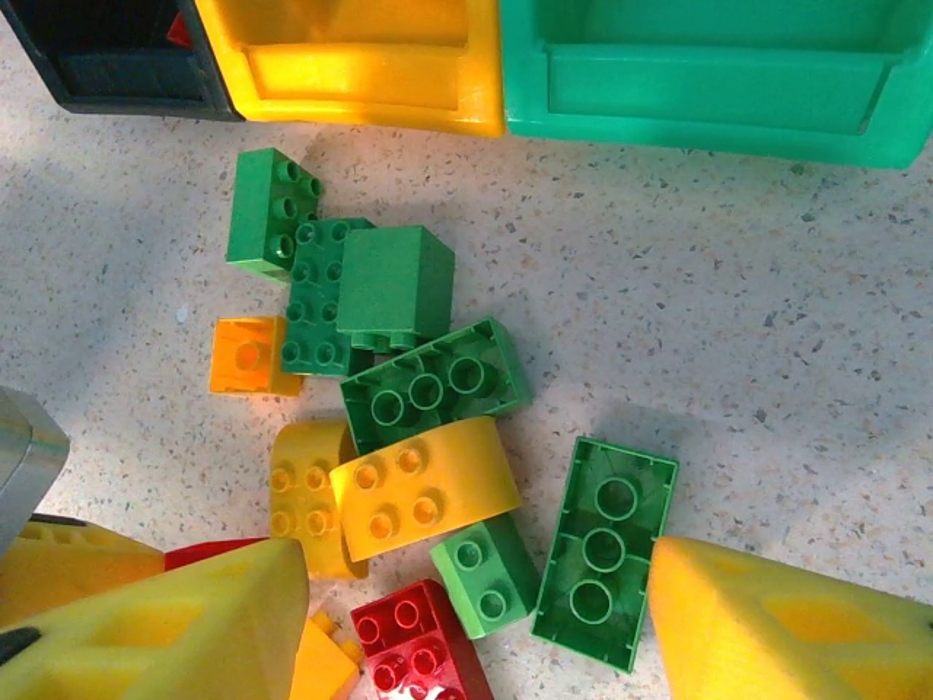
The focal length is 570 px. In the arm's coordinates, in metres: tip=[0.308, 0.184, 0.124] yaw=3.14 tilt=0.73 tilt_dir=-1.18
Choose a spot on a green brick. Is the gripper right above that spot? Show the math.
Green brick: at (605, 551)
Going straight down, the gripper lands at: (575, 522)
Error right in the image ≈ 0.009 m
Error up in the image ≈ -0.009 m
Image right, in the arm's axes = (cos(yaw), sin(yaw)) = (cos(3.14), sin(3.14)) = (-1.000, 0.002)
Image up, in the arm's axes = (-sin(yaw), cos(yaw)) = (-0.002, -1.000)
Move = error right × image right + error up × image up = 0.009 × (-1.000, 0.002) + (-0.009) × (-0.002, -1.000) = (-0.009, 0.009) m
Goal = tip + move = (0.308, 0.184) + (-0.009, 0.009) = (0.299, 0.193) m
Distance to move = √((-0.009)² + 0.009²) = 0.013 m
Lined up (within 0.02 m)? 0.013 < 0.02, so yes
